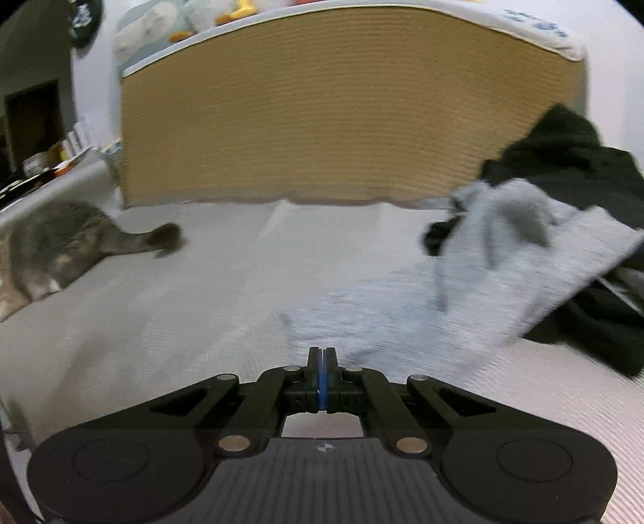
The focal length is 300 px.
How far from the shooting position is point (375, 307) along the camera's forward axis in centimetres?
29.6

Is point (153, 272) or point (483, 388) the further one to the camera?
point (153, 272)

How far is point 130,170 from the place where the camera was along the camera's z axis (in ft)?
2.381

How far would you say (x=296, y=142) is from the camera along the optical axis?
0.561m

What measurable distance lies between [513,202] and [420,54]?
345 mm

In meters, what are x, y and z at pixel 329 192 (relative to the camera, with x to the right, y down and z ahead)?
(0.016, -0.187, 0.583)

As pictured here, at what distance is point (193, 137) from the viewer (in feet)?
2.055

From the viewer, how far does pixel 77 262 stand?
436 millimetres

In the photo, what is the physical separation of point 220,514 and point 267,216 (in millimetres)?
542

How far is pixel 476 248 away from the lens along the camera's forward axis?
30.4 centimetres

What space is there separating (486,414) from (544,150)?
1.465 ft

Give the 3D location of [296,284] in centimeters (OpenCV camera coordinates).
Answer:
(-3.0, -0.4, 36.7)

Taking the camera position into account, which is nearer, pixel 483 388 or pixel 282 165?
pixel 483 388

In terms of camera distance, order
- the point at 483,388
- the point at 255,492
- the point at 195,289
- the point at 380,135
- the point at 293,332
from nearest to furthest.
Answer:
1. the point at 255,492
2. the point at 483,388
3. the point at 293,332
4. the point at 195,289
5. the point at 380,135

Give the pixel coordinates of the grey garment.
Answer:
(463, 298)

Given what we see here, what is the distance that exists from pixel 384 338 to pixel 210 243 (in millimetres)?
356

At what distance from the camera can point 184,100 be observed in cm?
58.9

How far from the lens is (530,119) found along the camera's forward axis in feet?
1.255
